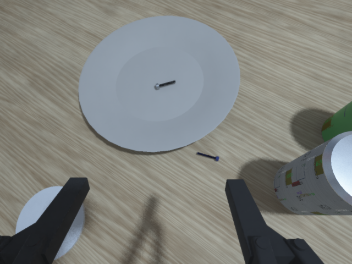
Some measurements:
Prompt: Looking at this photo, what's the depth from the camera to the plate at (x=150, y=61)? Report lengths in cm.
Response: ~36.6 cm.

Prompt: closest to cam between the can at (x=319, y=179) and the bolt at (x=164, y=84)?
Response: The can.

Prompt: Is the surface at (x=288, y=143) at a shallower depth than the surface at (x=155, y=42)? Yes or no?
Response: Yes.

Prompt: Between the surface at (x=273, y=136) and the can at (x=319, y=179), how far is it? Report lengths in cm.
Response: ~13.4 cm.

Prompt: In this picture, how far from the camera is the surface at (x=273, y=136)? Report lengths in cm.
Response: ~30.1 cm.

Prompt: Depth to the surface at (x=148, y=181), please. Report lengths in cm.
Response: ~29.2 cm.

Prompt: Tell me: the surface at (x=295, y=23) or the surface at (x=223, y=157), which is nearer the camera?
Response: The surface at (x=223, y=157).

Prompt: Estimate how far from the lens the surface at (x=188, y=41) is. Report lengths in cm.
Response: ~36.9 cm.

